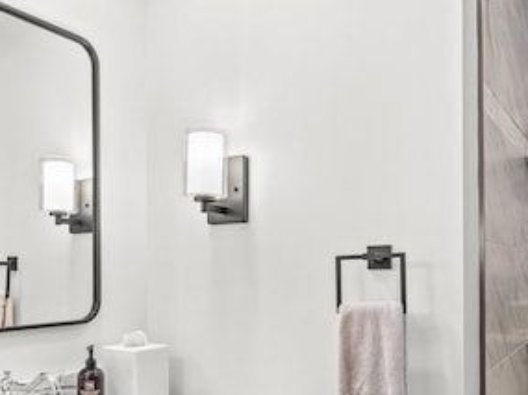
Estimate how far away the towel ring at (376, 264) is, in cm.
144.8
